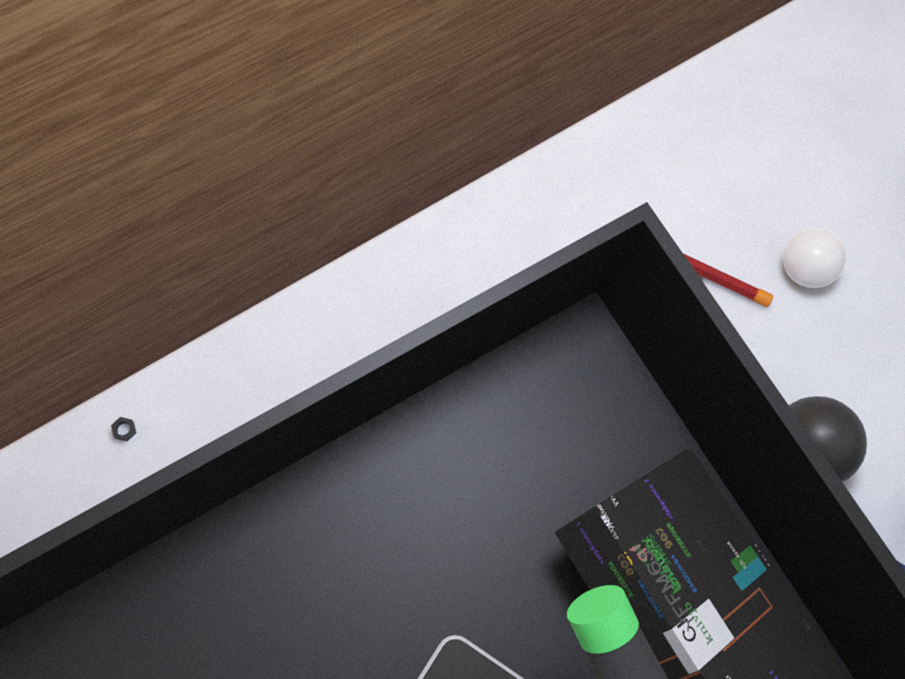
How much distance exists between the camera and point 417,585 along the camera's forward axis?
0.623 m

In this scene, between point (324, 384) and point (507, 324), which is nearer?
point (324, 384)

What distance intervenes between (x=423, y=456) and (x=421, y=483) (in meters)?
0.017

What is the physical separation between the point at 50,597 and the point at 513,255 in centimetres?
35.3

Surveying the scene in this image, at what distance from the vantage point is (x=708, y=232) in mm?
715

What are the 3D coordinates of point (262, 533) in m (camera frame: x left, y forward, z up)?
(0.114, 0.624, -0.116)

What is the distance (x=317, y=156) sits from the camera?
1.083 meters

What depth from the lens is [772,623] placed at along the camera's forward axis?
1.937ft

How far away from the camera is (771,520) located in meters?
0.626

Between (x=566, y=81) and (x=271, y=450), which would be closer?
(x=271, y=450)

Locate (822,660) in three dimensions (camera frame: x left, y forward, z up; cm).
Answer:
(-21.2, 59.6, -18.4)

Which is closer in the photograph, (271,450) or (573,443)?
(271,450)

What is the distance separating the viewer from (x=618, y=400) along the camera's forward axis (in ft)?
2.197

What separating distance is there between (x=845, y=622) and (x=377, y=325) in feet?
1.092

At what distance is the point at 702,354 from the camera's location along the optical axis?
0.597 m

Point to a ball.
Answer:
(814, 257)

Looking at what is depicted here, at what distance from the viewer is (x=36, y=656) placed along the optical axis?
1.940 feet

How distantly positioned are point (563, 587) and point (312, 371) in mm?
205
